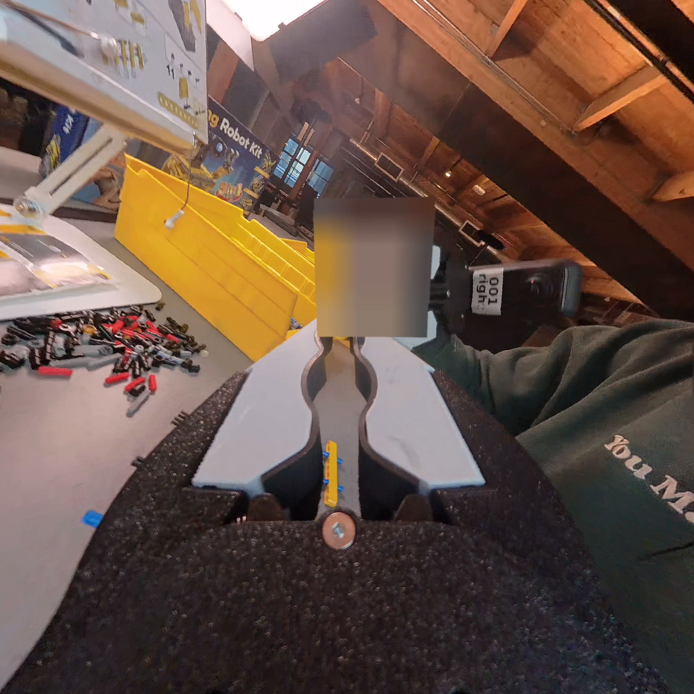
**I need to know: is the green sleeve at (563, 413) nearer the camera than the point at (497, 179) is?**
Yes

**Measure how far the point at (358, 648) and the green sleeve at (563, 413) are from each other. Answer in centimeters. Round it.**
Straight line: 36 centimeters.

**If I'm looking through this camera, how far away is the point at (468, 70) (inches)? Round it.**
Looks like 124 inches.

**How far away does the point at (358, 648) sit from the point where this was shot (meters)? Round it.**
Estimated at 0.04 meters.

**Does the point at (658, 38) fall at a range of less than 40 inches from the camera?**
No

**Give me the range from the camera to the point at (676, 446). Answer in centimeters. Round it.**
Estimated at 23 centimeters.

